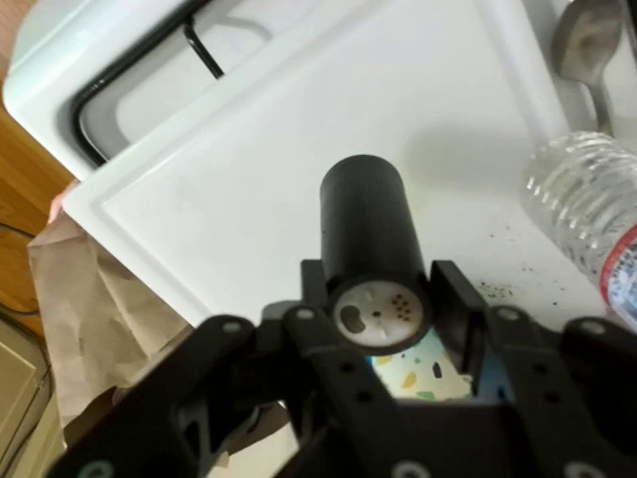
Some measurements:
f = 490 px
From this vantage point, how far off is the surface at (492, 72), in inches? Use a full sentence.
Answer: In this image, the depth of the surface at (492, 72) is roughly 11.2 inches.
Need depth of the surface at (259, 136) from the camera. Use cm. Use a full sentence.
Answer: From where the picture was taken, the surface at (259, 136) is about 29.1 centimeters away.
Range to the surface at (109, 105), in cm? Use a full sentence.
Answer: From where the picture was taken, the surface at (109, 105) is about 32.5 centimeters away.
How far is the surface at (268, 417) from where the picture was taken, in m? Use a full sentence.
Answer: The camera sees the surface at (268, 417) at a depth of 0.689 meters.
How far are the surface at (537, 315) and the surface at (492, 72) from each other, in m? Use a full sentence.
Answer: From the surface at (537, 315) to the surface at (492, 72) it is 0.199 meters.
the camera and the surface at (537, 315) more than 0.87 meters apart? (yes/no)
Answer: no
